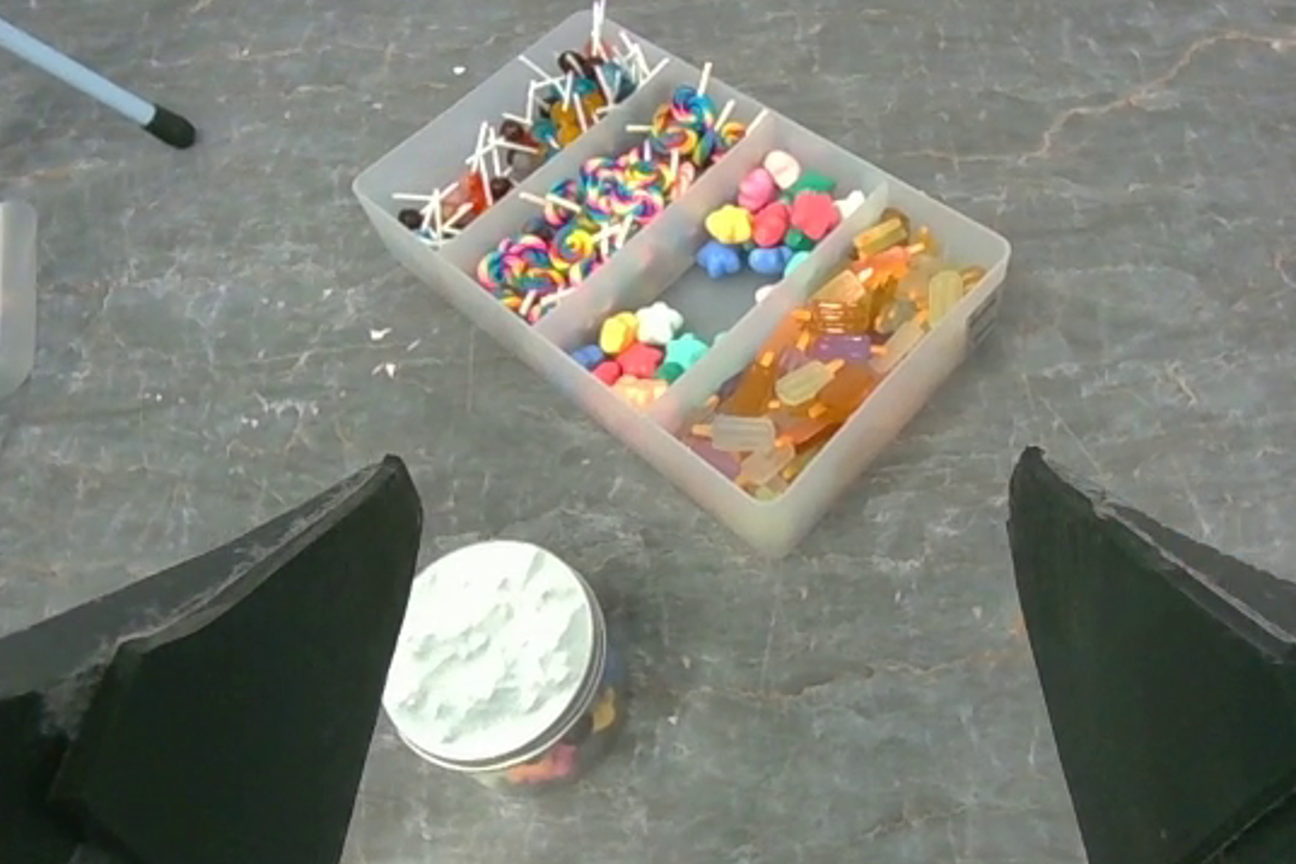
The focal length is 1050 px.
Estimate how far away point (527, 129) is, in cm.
58.7
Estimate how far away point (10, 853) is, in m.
0.064
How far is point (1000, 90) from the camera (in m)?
0.599
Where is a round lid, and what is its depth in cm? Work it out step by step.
Pixel: (488, 674)
Edges: (465, 762), (524, 543)
Span in pixels = √((524 - 465)² + (762 - 543)²) = 227 px
True span ≈ 8.0 cm
Depth = focal length × true span / span in pixels = 1050 × 8.0 / 227 = 37.0 cm
